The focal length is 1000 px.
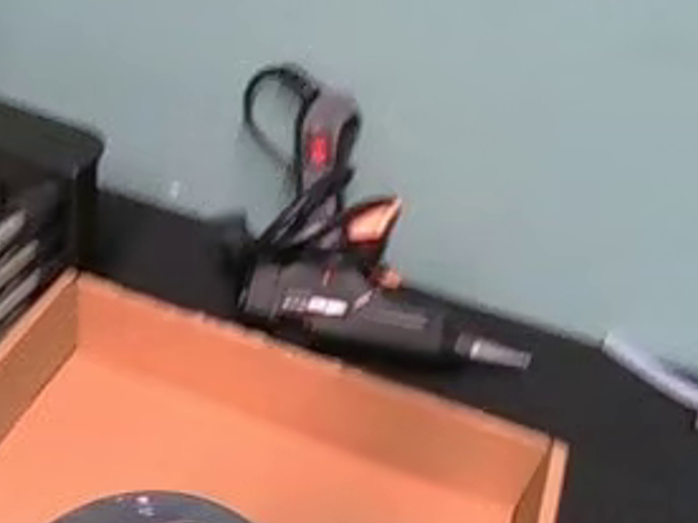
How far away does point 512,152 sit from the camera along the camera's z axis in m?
0.43

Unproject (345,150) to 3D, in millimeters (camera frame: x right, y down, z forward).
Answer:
(-3, -47, 433)

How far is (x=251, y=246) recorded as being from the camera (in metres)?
0.42

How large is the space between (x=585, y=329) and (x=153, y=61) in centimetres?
23.5

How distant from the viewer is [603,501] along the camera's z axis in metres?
0.40

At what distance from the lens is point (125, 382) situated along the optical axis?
39.9 centimetres

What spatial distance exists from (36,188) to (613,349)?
266 mm

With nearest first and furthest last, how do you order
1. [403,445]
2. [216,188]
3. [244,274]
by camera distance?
[403,445] → [244,274] → [216,188]

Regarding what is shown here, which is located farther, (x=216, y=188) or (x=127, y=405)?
(x=216, y=188)

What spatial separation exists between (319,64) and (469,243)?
0.10 meters

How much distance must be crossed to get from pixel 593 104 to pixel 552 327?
0.11 metres

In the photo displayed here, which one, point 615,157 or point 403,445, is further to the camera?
point 615,157

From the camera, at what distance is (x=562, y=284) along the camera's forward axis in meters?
0.46

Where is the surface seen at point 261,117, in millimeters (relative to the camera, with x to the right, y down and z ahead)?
(-41, -66, 457)

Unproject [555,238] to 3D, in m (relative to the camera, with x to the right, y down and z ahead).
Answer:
(0.089, -0.009, 0.447)

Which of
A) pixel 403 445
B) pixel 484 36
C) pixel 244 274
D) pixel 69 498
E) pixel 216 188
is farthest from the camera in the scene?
pixel 216 188

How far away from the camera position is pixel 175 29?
448 mm

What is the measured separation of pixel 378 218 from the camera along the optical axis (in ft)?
1.41

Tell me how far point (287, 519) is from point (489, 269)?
6.46 inches

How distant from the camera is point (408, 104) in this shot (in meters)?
0.43

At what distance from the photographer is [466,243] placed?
0.46 m

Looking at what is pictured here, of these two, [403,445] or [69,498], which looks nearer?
[69,498]

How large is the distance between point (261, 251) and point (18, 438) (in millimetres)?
125
